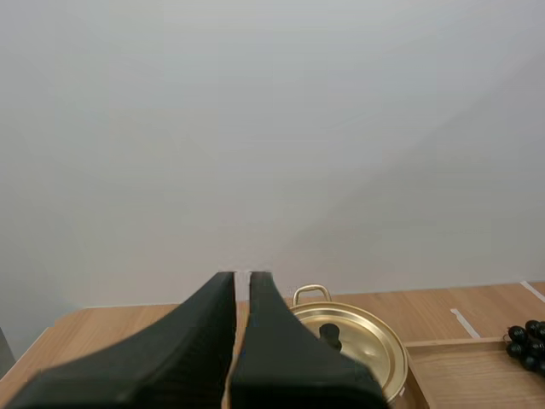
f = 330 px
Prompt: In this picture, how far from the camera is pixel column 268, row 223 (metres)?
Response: 0.539

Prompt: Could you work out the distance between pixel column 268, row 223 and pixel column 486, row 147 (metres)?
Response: 0.359

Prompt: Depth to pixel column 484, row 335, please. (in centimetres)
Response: 48.5

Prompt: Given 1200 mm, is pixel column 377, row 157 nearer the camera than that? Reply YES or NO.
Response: YES

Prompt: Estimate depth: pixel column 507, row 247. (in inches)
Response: 22.4

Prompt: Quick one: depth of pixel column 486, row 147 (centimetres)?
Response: 50.4

